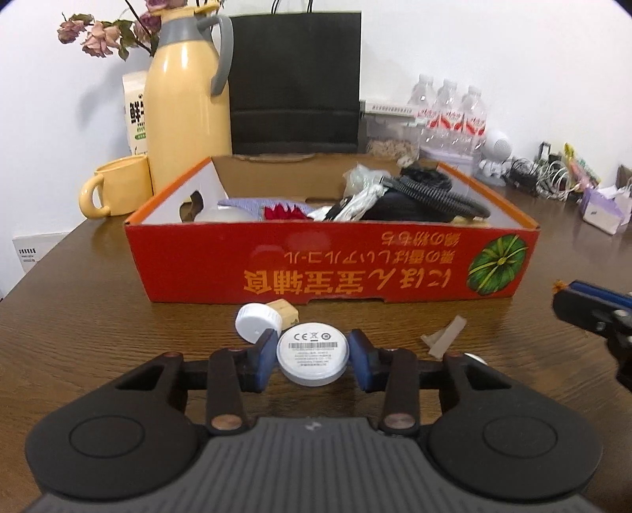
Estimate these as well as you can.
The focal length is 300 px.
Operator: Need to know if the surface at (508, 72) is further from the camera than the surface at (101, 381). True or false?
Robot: true
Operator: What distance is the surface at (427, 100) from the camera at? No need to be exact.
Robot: 55 cm or so.
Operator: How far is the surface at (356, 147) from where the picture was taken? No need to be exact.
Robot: That's 52 cm.
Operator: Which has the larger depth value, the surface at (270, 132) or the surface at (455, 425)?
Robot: Looks like the surface at (270, 132).
